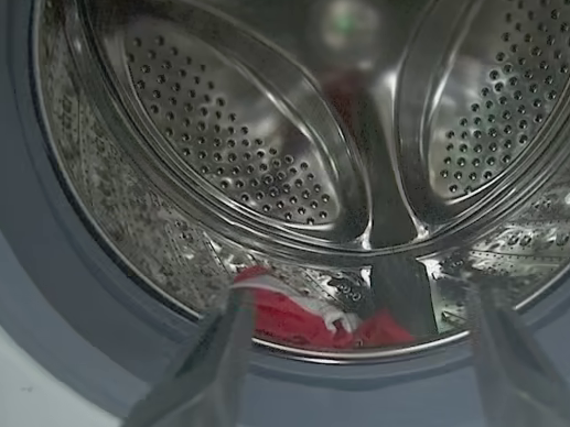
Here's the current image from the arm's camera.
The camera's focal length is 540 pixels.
**Question:** Check whether pixel (x=83, y=287) lies at a greater depth than pixel (x=507, y=164).
**Answer:** no

**Question:** Which has more distance from the camera: pixel (x=465, y=200) or pixel (x=319, y=349)?
**Answer:** pixel (x=465, y=200)

**Question:** How far off is pixel (x=461, y=110) from whoever took this picture (cm)?
**Answer:** 57.3

